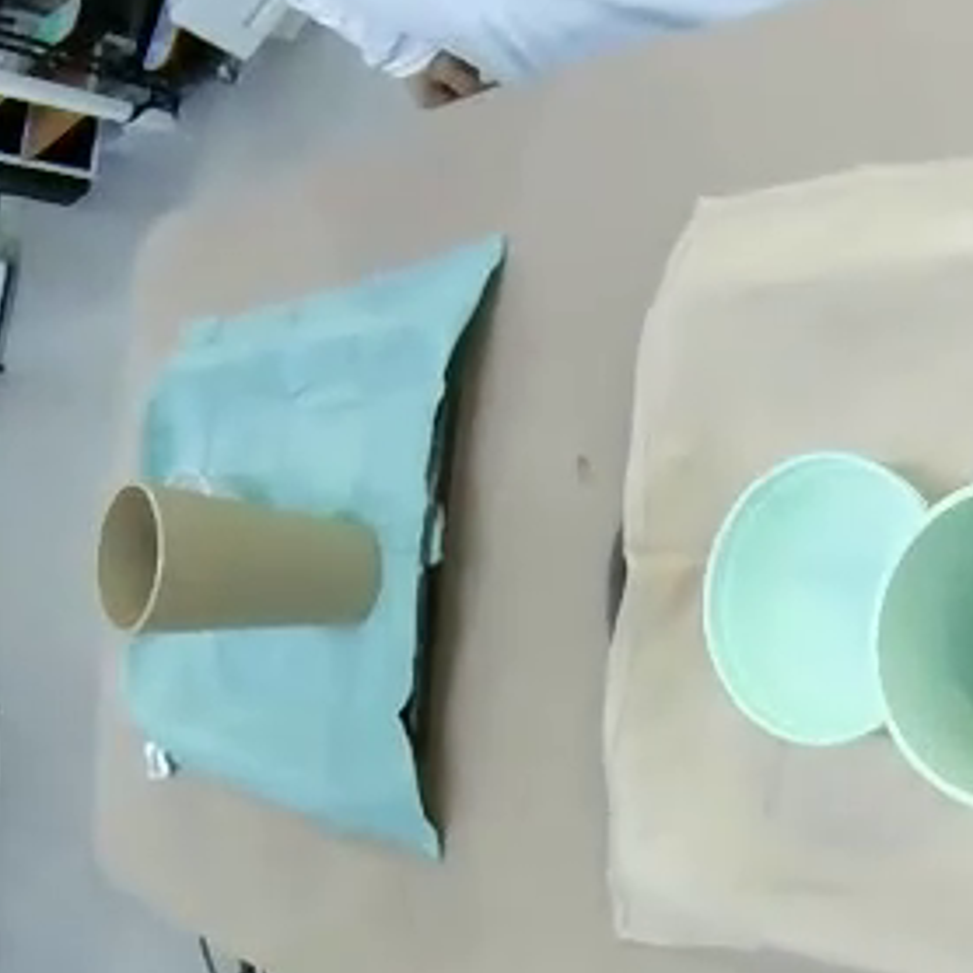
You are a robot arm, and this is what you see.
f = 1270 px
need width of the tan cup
I'd say 0.070 meters.

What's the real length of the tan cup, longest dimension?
It measures roughly 0.167 meters.

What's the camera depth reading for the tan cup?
Depth: 0.658 meters.

